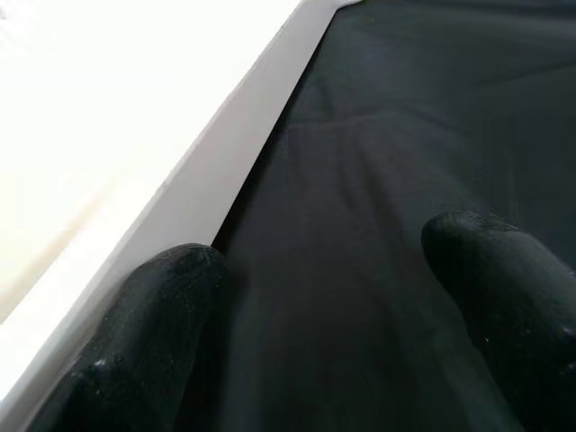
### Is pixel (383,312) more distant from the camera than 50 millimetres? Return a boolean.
true

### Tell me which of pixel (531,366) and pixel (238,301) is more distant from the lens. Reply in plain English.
pixel (238,301)

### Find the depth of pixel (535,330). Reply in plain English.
Its depth is about 60 millimetres.

